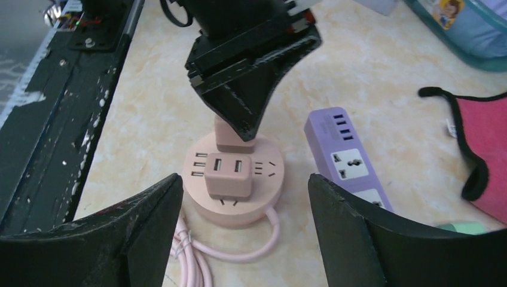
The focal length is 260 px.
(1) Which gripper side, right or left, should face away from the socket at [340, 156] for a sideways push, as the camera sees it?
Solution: Left.
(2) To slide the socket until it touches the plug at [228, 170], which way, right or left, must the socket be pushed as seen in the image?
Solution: Left.
